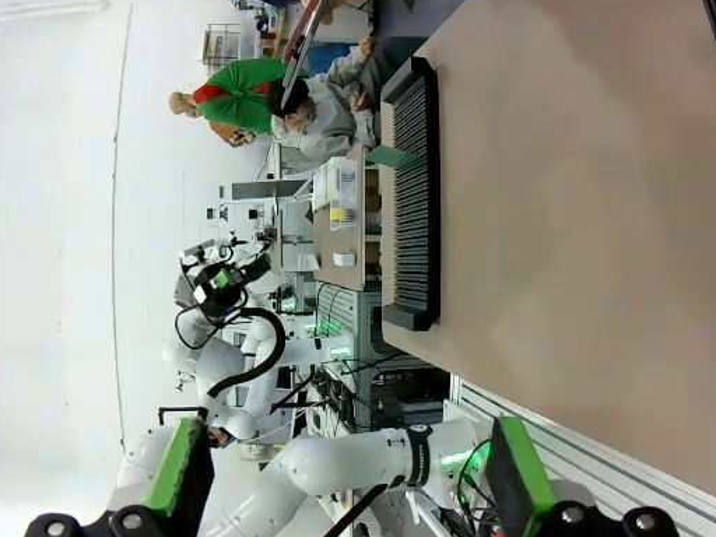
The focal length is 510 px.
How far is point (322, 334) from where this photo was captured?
2656mm

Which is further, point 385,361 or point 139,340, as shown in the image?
point 139,340

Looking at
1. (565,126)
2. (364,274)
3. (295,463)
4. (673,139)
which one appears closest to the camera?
(673,139)

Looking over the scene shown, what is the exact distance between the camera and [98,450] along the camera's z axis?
4.823 meters

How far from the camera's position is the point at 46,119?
4545mm

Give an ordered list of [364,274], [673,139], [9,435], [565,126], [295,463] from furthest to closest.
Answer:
[9,435] > [364,274] > [295,463] > [565,126] > [673,139]

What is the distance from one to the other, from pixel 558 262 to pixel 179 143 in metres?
5.128

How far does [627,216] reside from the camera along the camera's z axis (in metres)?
0.423

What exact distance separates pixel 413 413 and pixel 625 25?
7.216ft

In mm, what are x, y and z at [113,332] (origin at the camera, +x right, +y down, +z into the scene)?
(-2566, 663, 4867)

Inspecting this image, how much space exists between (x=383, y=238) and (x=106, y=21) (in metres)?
5.305

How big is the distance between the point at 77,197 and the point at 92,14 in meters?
2.138

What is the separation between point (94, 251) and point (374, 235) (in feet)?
12.957

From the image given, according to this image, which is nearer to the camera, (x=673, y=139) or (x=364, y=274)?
(x=673, y=139)

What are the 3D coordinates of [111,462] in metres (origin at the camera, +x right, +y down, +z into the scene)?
(-2.736, 2.156, 4.871)

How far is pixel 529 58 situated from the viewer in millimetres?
564

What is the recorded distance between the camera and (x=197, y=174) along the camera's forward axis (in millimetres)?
5090

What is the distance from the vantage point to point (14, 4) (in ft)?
13.896

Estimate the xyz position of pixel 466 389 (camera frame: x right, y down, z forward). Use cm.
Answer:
(23.3, 25.6, 104.0)

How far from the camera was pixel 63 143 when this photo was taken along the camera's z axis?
462.1cm

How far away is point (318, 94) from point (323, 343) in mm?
1245

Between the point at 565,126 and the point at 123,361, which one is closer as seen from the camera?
the point at 565,126

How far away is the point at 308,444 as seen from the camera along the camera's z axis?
36.35 inches
